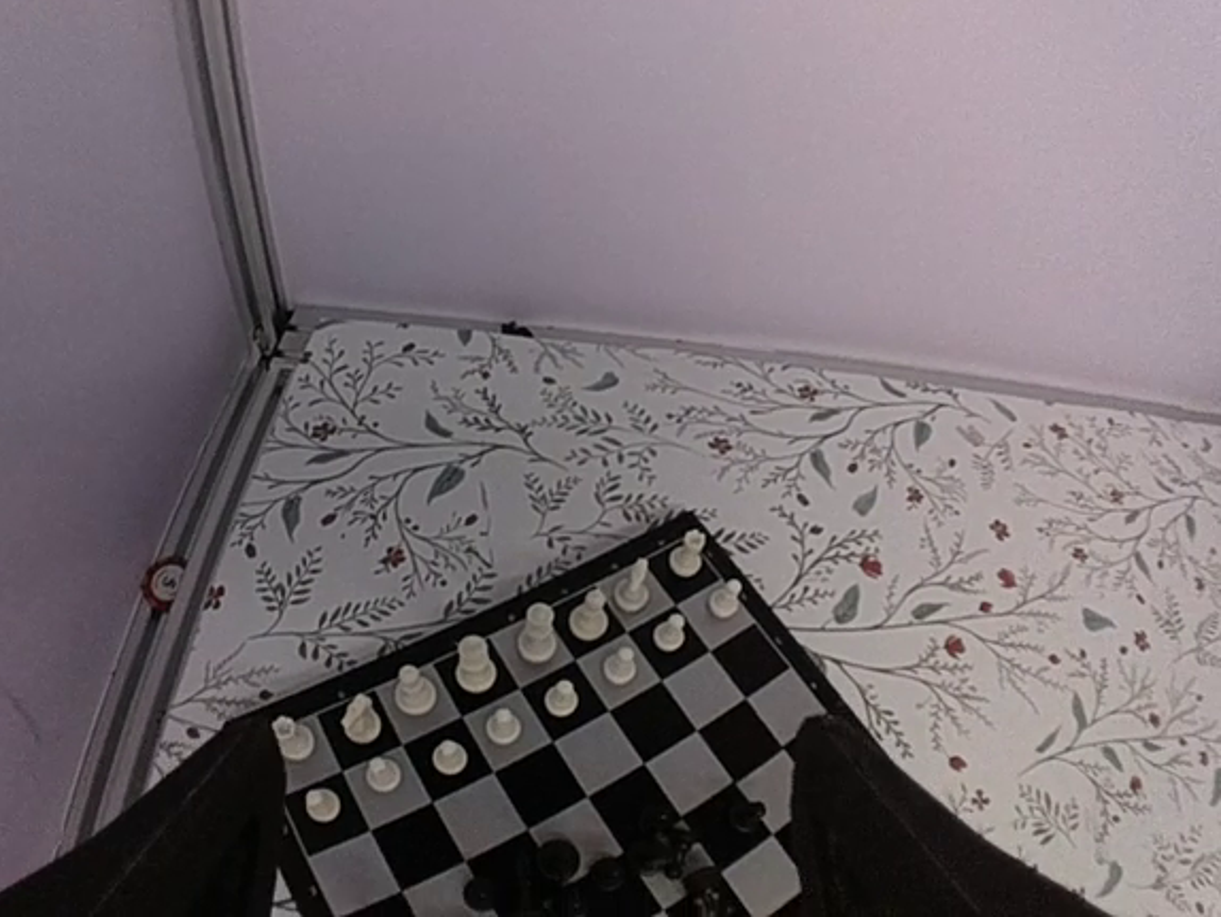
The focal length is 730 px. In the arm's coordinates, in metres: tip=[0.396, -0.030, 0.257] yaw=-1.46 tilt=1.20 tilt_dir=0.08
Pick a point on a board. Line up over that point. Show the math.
Board: pixel (690, 741)
Going straight down, the gripper lands at: (496, 890)
Gap right in the image ≈ 0.092 m
Gap up in the image ≈ 0.071 m
Image right, in the arm's axes = (cos(yaw), sin(yaw)) = (cos(-1.46), sin(-1.46)) = (0.111, -0.994)
Image up, in the arm's axes = (-sin(yaw), cos(yaw)) = (0.994, 0.111)
Move = gap right × image right + gap up × image up = 0.092 × (0.111, -0.994) + 0.071 × (0.994, 0.111) = (0.081, -0.084) m
Goal = tip + move = (0.396, -0.030) + (0.081, -0.084) = (0.477, -0.114) m
Distance to move = √(0.081² + (-0.084)²) = 0.117 m
Lined up before moving (within 0.02 m)? 0.117 ≥ 0.02, so no
